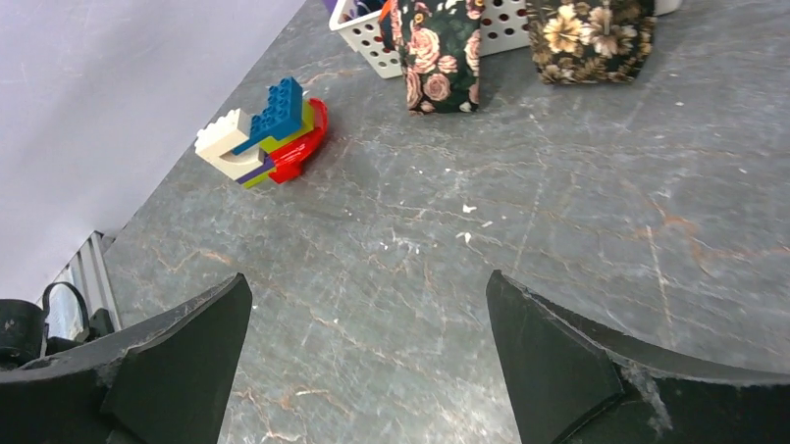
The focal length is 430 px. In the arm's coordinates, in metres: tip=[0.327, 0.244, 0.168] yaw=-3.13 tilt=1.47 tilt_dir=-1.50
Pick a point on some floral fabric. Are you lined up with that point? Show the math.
Floral fabric: at (592, 34)
Spot straight below the gripper: (498, 379)
Gap right in the picture: about 0.112 m
Gap up in the picture: about 0.196 m
Picture right, in the arm's axes = (cos(yaw), sin(yaw)) = (cos(-3.13), sin(-3.13)) = (-1.000, -0.012)
Picture up, in the arm's axes = (-sin(yaw), cos(yaw)) = (0.012, -1.000)
Move = gap right * picture right + gap up * picture up = 0.112 * (-1.000, -0.012) + 0.196 * (0.012, -1.000) = (-0.110, -0.197) m
Target = tip + move = (0.327, 0.244) + (-0.110, -0.197) = (0.217, 0.047) m
Distance to move = sqrt((-0.110)^2 + (-0.197)^2) = 0.226 m
Lined up (within 0.02 m)? 0.226 >= 0.02, so no
